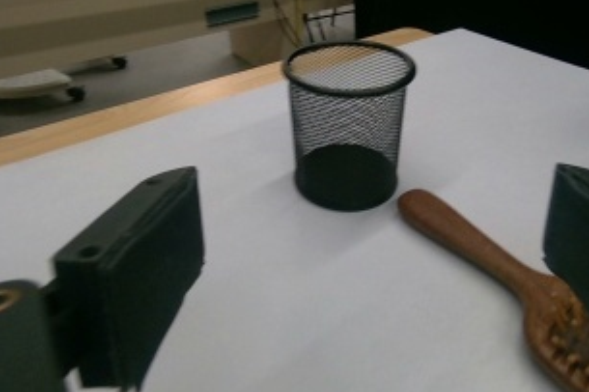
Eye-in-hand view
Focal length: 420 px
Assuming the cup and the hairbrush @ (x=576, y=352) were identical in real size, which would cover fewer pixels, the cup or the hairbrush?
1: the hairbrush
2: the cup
2
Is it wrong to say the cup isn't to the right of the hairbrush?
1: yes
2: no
2
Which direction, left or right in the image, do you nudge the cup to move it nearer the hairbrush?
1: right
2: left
1
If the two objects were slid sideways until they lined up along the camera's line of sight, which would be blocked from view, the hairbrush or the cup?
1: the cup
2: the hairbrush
1
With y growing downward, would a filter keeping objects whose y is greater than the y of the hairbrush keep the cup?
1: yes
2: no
2
